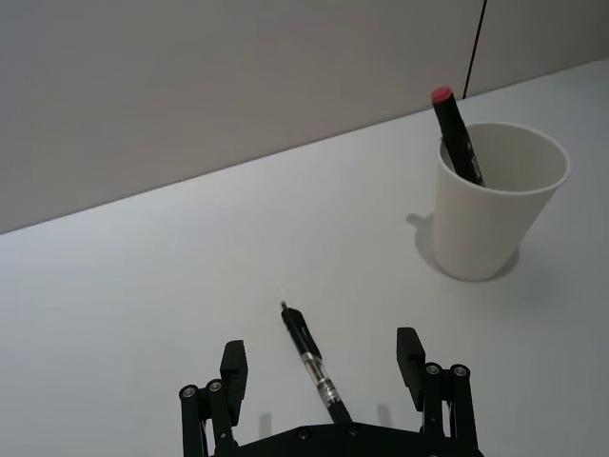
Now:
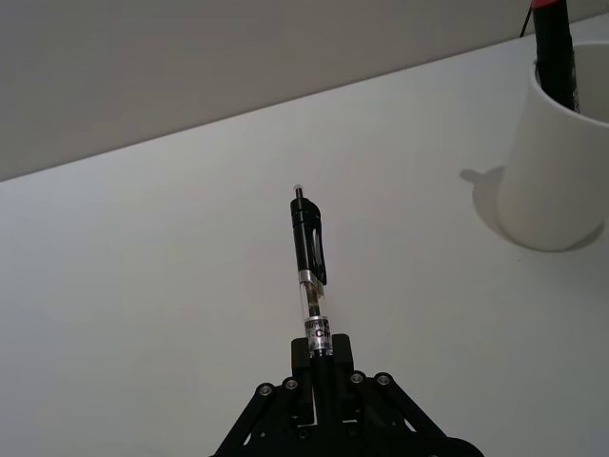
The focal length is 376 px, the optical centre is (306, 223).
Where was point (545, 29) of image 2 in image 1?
[443, 117]
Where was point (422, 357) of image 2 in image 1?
[368, 372]
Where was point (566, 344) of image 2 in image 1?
[483, 356]
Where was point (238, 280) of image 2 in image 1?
[220, 314]
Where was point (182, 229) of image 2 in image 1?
[172, 272]
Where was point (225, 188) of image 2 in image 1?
[209, 235]
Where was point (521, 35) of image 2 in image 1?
[464, 97]
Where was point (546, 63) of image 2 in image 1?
[448, 139]
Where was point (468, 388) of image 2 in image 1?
[404, 395]
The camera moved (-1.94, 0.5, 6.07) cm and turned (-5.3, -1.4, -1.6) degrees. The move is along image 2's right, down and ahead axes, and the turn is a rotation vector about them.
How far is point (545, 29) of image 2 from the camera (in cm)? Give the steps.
Match in image 1: (443, 117)
Lens distortion: small
Corrected for the turn = (443, 117) rotated by (5.3, 1.4, 1.6) degrees = (461, 81)
Shift in x = 461 - 545 = -84 px
Pixels from centre = 461 - 306 = 155 px
Depth = (focal length * move right - pixels from centre * move ahead) / shift = (376 * (-1.94) - 155 * 6.07) / (-84) = (-729.44 - 940.85) / (-84) = -1670.29 / (-84) = 19.9 cm
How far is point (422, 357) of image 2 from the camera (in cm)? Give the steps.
Match in image 1: (368, 372)
Lens distortion: small
Corrected for the turn = (368, 372) rotated by (5.3, 1.4, 1.6) degrees = (372, 335)
Shift in x = 372 - 422 = -50 px
Pixels from centre = 372 - 306 = 66 px
Depth = (focal length * move right - pixels from centre * move ahead) / shift = (376 * (-1.94) - 66 * 6.07) / (-50) = (-729.44 - 400.62) / (-50) = -1130.06 / (-50) = 22.6 cm
